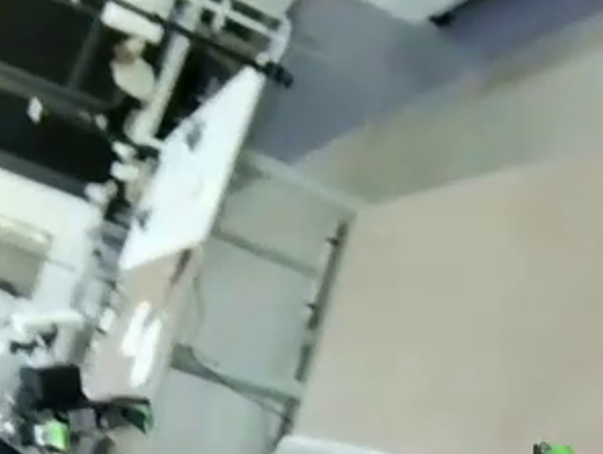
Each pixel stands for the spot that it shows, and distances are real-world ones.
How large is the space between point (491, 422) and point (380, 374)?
243 mm

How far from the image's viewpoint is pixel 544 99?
2.319 meters

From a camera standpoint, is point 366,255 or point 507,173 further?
point 366,255

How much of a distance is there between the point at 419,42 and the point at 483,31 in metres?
0.541

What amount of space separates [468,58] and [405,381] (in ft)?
7.367

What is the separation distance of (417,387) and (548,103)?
1.678 m

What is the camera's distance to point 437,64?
3101 millimetres

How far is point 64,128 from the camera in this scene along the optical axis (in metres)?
5.035

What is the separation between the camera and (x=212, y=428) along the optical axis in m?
2.993

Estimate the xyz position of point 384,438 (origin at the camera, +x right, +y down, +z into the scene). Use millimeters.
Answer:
(102, 258, 887)

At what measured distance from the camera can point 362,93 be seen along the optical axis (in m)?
3.774

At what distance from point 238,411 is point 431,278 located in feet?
7.448

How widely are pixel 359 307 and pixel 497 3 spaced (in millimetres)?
2165

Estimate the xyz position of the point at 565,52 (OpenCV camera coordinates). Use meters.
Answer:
(0.855, -0.580, 2.299)

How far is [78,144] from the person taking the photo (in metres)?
5.063

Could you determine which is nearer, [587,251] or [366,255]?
[587,251]

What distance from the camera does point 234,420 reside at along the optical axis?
3.035 metres

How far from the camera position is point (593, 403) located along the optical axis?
0.610 m

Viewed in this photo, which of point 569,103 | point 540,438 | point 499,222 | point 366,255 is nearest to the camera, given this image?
point 540,438

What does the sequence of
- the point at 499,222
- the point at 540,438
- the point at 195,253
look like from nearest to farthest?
1. the point at 540,438
2. the point at 499,222
3. the point at 195,253

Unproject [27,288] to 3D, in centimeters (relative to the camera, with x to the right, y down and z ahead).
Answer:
(-186.3, 39.6, 483.9)

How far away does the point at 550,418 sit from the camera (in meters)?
0.649

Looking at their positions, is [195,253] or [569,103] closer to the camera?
[195,253]
